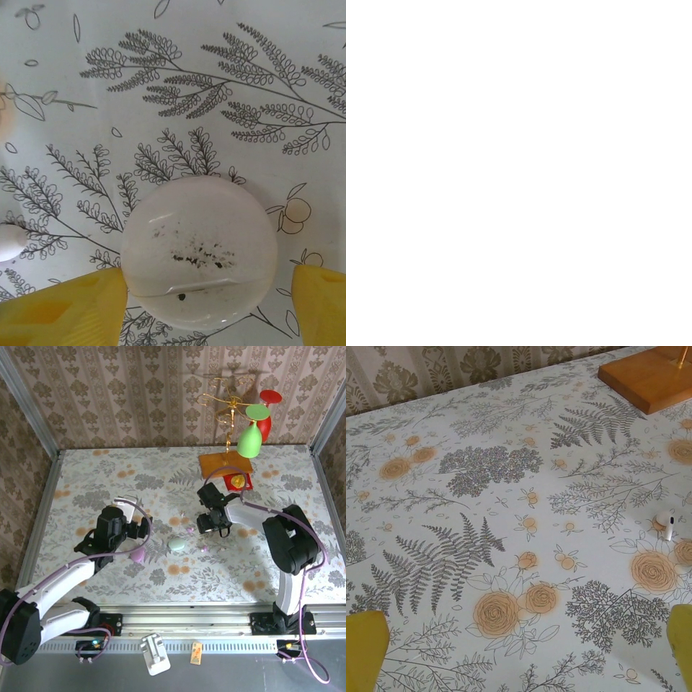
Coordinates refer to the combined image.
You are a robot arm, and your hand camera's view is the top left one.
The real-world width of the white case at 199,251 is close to 51 mm.
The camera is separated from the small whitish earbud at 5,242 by 94 mm.
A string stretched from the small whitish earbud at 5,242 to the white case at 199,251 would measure 67 mm.
